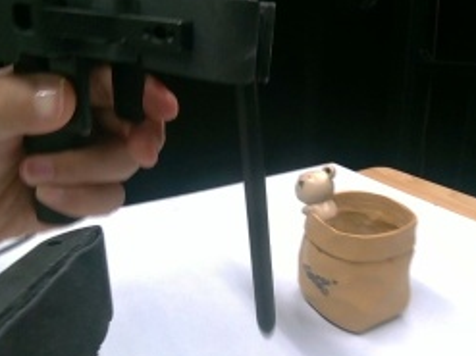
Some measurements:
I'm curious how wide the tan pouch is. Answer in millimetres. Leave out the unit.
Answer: 78
